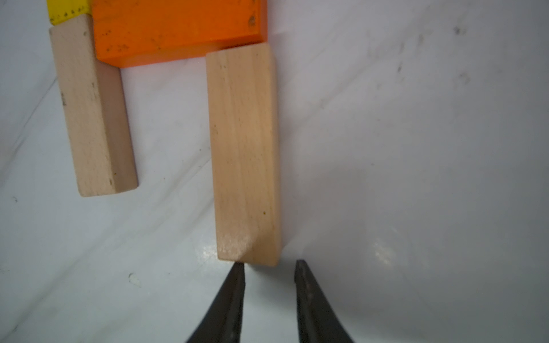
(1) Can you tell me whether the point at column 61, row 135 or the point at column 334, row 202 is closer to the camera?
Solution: point at column 334, row 202
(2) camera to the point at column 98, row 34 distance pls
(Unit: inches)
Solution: 3.8
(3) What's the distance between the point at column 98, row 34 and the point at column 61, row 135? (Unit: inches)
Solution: 3.0
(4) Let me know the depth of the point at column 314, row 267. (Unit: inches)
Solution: 3.8
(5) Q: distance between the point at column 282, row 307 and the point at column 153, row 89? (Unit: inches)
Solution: 5.2
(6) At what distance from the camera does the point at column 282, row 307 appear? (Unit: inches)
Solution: 4.0
